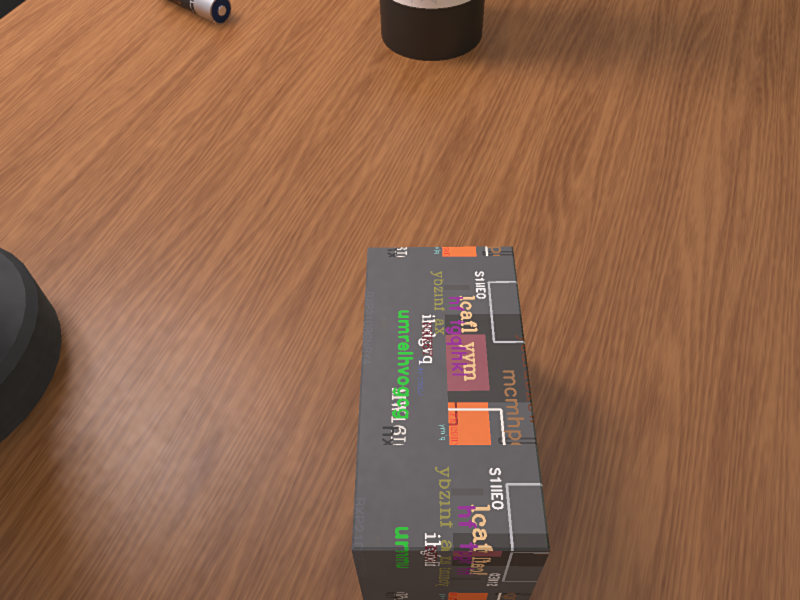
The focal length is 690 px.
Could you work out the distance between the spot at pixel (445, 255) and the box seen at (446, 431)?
8.0 centimetres.

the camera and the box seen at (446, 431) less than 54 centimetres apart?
Yes.

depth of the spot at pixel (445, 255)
28.5 centimetres.

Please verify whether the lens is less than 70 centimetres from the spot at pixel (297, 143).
Yes.

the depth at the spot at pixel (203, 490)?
30.2 centimetres.

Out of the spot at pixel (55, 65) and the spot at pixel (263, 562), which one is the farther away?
The spot at pixel (55, 65).

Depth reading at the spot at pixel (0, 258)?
34.2 centimetres.

